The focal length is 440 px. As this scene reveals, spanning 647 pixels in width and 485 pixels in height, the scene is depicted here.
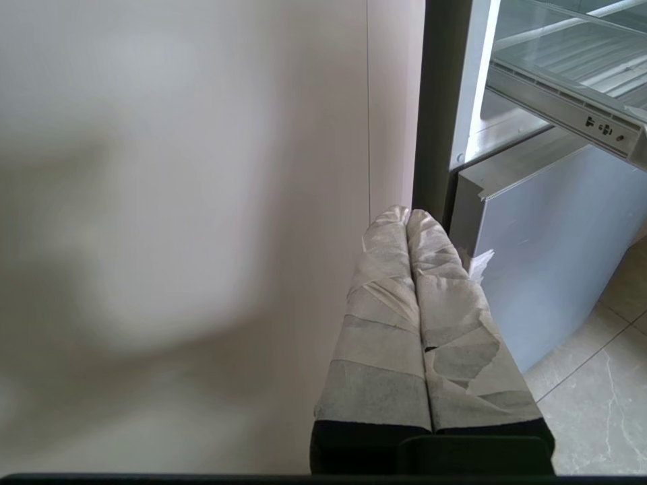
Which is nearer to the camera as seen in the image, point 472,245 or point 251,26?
point 251,26

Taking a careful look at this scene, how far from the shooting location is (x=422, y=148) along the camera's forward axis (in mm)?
548

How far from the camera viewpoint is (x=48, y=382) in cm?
43.4

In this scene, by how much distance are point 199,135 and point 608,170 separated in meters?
0.623

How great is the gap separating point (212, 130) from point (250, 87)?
0.046m

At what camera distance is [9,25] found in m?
0.270

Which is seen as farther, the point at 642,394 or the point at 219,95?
the point at 642,394

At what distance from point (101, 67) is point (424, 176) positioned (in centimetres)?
38.4

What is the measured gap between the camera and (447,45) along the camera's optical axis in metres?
0.449

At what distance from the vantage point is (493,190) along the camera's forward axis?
20.32 inches

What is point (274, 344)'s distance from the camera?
1.953 feet

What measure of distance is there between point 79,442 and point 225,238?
0.931 feet

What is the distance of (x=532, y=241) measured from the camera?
647 millimetres

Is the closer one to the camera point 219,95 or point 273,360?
point 219,95

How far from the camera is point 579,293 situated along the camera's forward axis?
38.75 inches

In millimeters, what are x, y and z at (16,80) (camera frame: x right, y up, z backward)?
(-182, 97, -286)

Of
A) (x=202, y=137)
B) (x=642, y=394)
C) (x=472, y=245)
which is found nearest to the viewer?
(x=202, y=137)

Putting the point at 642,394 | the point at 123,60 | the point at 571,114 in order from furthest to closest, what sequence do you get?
1. the point at 642,394
2. the point at 571,114
3. the point at 123,60

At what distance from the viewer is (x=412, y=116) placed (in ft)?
1.598

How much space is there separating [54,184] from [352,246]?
1.051 ft

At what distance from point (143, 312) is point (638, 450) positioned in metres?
1.210

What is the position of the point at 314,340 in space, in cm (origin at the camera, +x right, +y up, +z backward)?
(-1.2, -14.0, -64.3)

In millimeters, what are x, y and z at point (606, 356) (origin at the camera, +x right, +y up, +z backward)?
(814, -328, -1201)
